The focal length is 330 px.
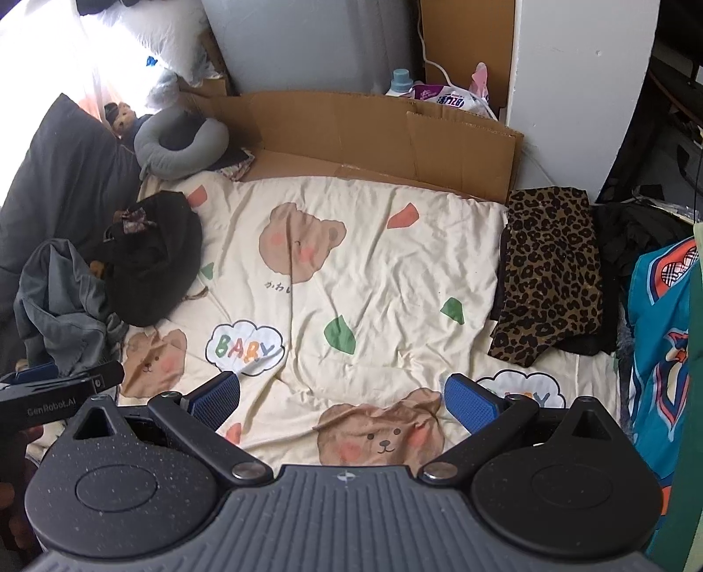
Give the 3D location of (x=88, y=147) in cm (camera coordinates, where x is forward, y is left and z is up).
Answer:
(59.8, 70.8, 41.1)

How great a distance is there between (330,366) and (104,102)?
0.99 meters

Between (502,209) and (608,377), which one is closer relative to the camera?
(608,377)

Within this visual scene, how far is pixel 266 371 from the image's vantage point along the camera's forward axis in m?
0.56

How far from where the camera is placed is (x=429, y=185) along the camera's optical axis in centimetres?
72.0

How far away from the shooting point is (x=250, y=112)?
785 millimetres

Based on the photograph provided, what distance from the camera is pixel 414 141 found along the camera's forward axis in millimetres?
626

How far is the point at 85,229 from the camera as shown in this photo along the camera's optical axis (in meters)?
0.65

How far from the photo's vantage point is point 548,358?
0.49m

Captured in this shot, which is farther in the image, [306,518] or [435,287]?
[435,287]

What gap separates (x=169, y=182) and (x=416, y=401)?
82.4cm

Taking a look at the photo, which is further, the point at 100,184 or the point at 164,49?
the point at 100,184

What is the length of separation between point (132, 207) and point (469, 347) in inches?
32.15

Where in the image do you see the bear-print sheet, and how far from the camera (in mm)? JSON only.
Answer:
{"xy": [373, 264], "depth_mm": 632}

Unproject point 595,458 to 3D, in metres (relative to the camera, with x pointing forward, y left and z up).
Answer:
(0.051, -0.053, -0.034)

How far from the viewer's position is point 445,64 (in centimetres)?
68.7

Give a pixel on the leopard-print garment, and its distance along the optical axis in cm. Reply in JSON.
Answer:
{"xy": [549, 273], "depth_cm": 49.0}

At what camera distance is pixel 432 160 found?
0.65 m

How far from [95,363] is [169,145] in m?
0.61
